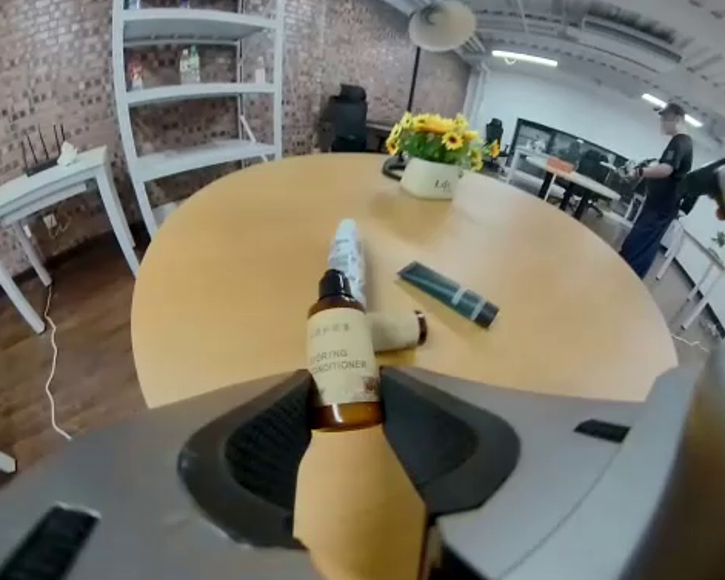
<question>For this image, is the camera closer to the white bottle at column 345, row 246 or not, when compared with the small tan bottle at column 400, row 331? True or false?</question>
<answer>false</answer>
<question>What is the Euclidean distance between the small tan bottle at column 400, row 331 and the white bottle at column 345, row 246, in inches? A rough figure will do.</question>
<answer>Taking depth into account, the small tan bottle at column 400, row 331 and the white bottle at column 345, row 246 are 4 in apart.</answer>
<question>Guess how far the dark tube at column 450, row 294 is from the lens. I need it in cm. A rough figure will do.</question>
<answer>The z-distance from the camera to the dark tube at column 450, row 294 is 24 cm.</answer>
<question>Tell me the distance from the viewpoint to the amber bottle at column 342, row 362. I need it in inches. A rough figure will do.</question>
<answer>Relative to the camera, the amber bottle at column 342, row 362 sits at a depth of 4 in.</answer>
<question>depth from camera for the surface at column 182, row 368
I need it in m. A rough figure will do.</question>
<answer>The surface at column 182, row 368 sits 0.16 m from the camera.</answer>
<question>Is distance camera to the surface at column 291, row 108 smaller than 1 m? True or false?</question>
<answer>false</answer>
